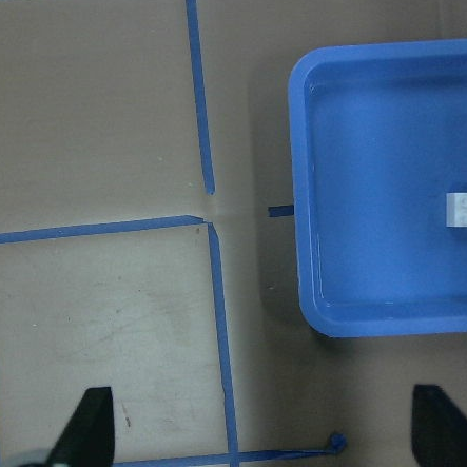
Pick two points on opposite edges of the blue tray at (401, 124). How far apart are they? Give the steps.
Actual size ~ 26.3 cm
Edges: (424, 42), (438, 331)
Size in pixels = sqrt((438 - 424)**2 + (331 - 42)**2) = 289 px
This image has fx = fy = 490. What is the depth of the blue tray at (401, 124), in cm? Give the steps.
Distance from the camera = focal length * actual size / size in pixels = 490 * 26.3 / 289 = 44.6 cm
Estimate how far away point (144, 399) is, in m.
0.488
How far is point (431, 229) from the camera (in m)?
0.475
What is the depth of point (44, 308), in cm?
48.8
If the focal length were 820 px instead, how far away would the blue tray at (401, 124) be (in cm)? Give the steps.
Distance from the camera = focal length * actual size / size in pixels = 820 * 26.3 / 289 = 74.6 cm
